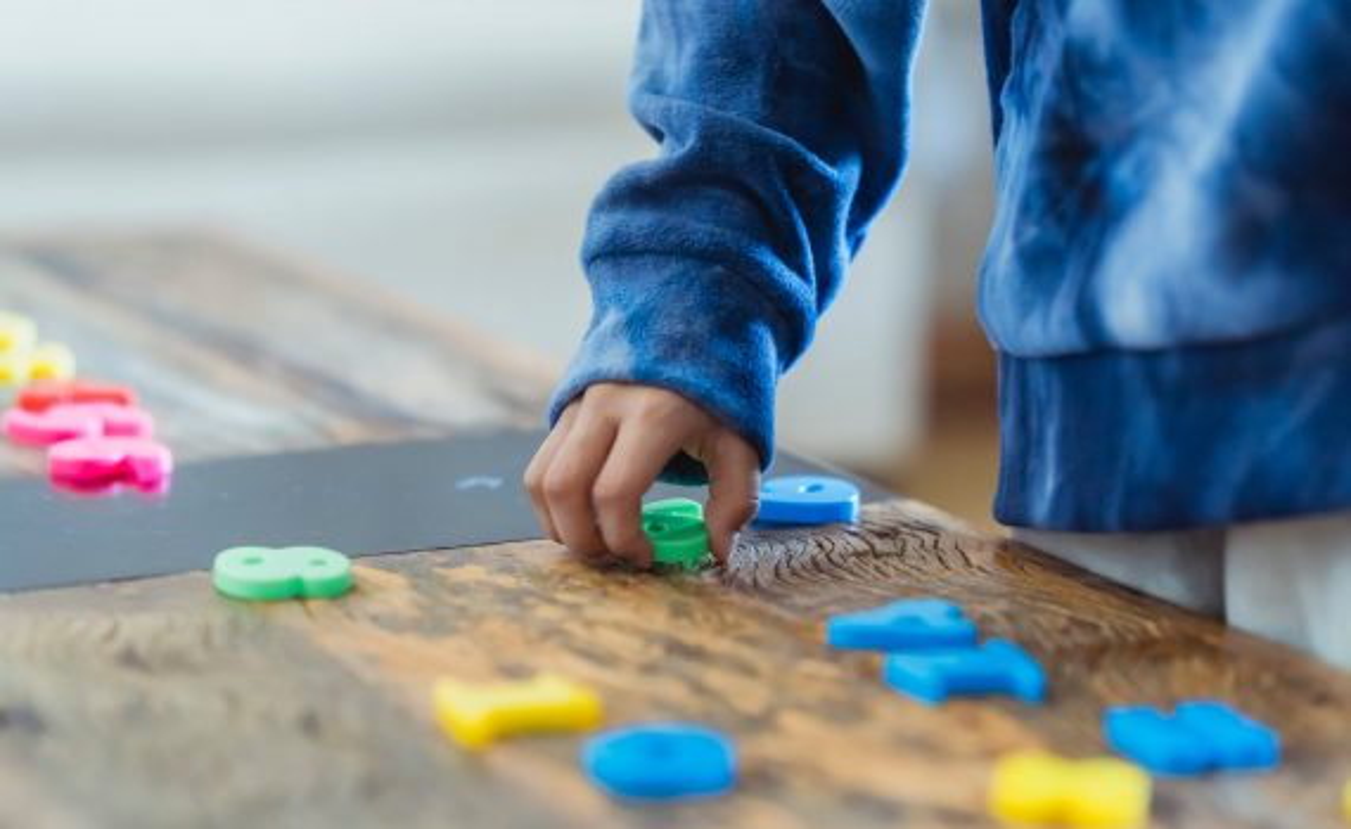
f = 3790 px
Input: From the camera's point of view, is the red foam toy at (72, 394) or the colorful plastic shape at (1191, 740) farther away? Tell me briefly.
Output: The red foam toy, by depth.
Input: The colorful plastic shape at (1191, 740) length? Tell me briefly.
Output: Best guess, 4.4 cm.
Input: Distance of the yellow foam toy at (513, 709) from the lens? Tell me briefly.
Output: 94.9 cm from the camera.
Input: The red foam toy at (72, 394): how long? Answer in a sentence.
Output: It's 3.9 cm long.
